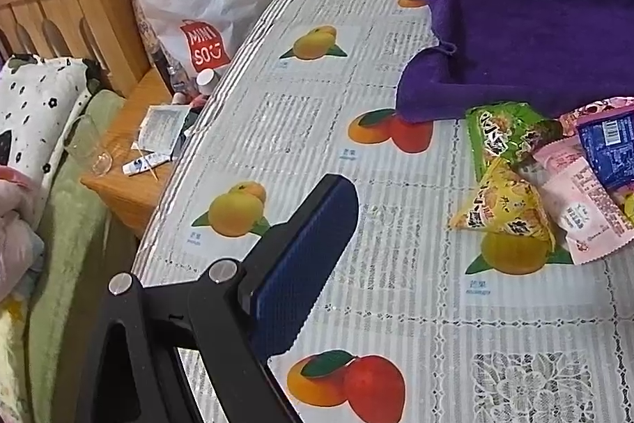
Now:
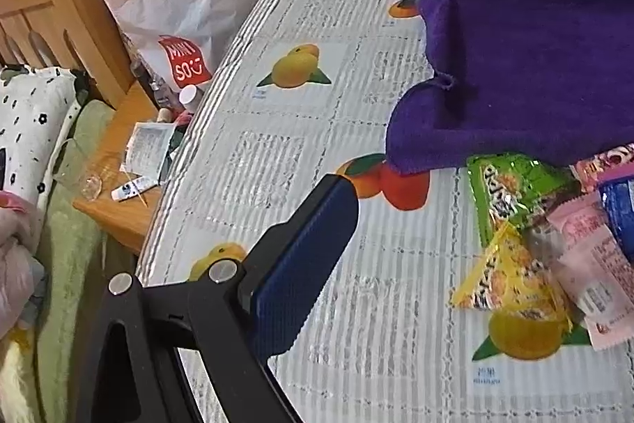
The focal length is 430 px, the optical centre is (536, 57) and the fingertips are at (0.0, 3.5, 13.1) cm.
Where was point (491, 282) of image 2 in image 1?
[484, 197]
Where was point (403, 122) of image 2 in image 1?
[412, 79]
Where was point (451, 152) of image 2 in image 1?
[452, 105]
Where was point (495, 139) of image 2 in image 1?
[490, 92]
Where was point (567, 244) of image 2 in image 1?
[550, 175]
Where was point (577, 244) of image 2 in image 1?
[558, 173]
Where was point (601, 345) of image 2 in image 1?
[580, 261]
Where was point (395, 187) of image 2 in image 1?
[402, 133]
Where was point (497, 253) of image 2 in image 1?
[490, 178]
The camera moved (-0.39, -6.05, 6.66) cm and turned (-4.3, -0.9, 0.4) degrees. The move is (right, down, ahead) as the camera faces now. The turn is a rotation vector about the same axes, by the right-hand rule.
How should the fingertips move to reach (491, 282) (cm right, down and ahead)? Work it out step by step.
Same point in image 1: (484, 197)
Lens distortion: too large to triangulate
Depth ≈ 24.1 cm
Right of the camera ≈ -2.8 cm
Down from the camera ≈ 14.1 cm
Offset = (right, down, depth) − fingertips = (-2.8, 14.1, 24.1) − (0.0, 3.5, 13.1) = (-2.8, 10.6, 11.0) cm
If I closed now, would that point be between the fingertips? no
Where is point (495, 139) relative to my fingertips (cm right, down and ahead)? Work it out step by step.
Same point in image 1: (490, 92)
Lens distortion: small
With the camera's turn undone = (490, 92) rotated by (4.3, 0.9, -0.4) degrees = (497, 60)
Shift in y = 60 − 139 = -79 px
Pixels from centre = 60 − 57 = 3 px
Depth = (focal length × move down − pixels from centre × move ahead) ÷ shift = (430 × (-6.05) − 3 × 6.66) ÷ (-79) = (-2601.5 − 19.98) ÷ (-79) = -2621.48 ÷ (-79) = 33.2 cm
Right of the camera ≈ -3.2 cm
Down from the camera ≈ 6.5 cm
Offset = (right, down, depth) − fingertips = (-3.2, 6.5, 33.2) − (0.0, 3.5, 13.1) = (-3.2, 3.0, 20.1) cm
If I closed now, would that point be between the fingertips? no
